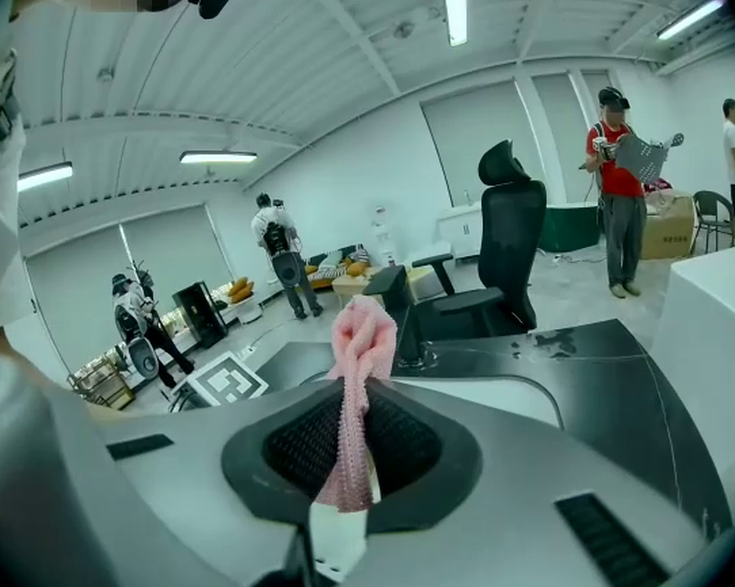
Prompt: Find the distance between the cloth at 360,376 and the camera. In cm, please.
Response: 10.7 centimetres.

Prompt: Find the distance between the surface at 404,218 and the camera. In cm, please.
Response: 309.8 centimetres.

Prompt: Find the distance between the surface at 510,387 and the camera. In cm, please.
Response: 26.5 centimetres.

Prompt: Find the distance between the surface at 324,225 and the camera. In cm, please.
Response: 357.0 centimetres.

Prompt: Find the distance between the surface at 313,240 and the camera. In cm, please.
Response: 376.2 centimetres.

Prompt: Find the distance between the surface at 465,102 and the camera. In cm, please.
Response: 216.1 centimetres.

